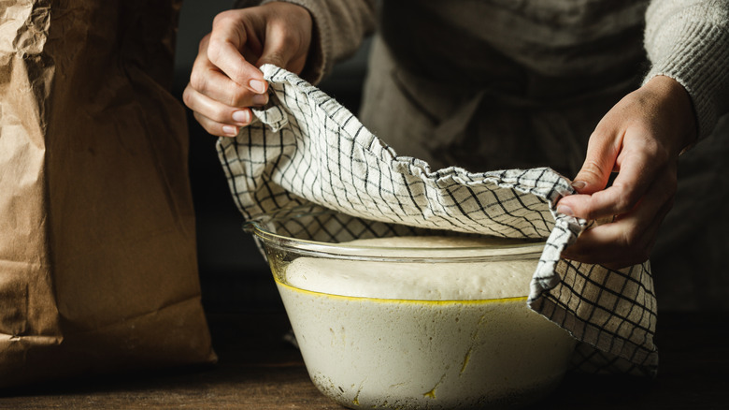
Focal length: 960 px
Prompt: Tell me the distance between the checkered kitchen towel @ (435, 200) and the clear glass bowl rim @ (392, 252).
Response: 1.8 inches.

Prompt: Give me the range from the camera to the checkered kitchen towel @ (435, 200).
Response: 26.4 inches.

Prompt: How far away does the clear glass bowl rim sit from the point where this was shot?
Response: 26.5 inches.

